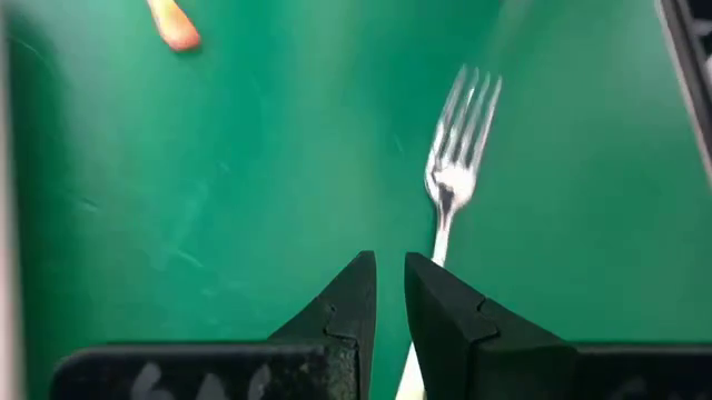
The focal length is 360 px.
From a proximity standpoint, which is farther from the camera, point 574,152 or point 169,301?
point 574,152

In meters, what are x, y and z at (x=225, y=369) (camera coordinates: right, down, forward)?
(-0.013, 0.016, 0.035)

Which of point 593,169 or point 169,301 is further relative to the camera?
point 593,169

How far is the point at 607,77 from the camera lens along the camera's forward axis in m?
0.22

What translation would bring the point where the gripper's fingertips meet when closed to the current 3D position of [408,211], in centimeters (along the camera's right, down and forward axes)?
(1.4, -1.5, 6.4)

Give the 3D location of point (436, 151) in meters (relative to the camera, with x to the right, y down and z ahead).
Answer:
(0.040, -0.027, 0.188)

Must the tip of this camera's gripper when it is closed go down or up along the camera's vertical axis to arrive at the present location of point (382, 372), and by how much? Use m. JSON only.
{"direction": "down", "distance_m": 0.049}

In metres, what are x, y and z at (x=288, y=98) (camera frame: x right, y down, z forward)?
(-0.037, -0.055, 0.190)

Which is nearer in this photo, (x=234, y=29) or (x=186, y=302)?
(x=186, y=302)

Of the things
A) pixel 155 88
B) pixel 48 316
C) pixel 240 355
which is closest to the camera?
pixel 240 355

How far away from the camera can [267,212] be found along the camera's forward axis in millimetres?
165

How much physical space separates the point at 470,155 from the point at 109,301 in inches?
6.97

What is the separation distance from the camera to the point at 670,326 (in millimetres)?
167

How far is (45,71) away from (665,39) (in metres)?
0.37

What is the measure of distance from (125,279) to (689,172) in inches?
11.48

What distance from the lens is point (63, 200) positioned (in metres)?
0.16

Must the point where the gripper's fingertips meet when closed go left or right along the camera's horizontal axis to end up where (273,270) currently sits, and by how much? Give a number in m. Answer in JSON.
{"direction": "left", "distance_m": 0.047}

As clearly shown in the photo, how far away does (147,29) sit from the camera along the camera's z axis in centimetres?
19.5

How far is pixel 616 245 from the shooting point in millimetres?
179

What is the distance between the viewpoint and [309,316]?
0.07 metres

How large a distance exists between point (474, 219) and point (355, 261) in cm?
9.7

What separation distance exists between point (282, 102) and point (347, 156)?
0.150 feet

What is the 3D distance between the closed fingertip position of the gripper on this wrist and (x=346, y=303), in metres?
0.04

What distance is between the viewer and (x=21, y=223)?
0.492 feet

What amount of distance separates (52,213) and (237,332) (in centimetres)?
9.6

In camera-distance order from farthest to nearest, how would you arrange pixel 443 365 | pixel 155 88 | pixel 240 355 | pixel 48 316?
pixel 155 88, pixel 48 316, pixel 443 365, pixel 240 355

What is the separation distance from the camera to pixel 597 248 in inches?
6.99
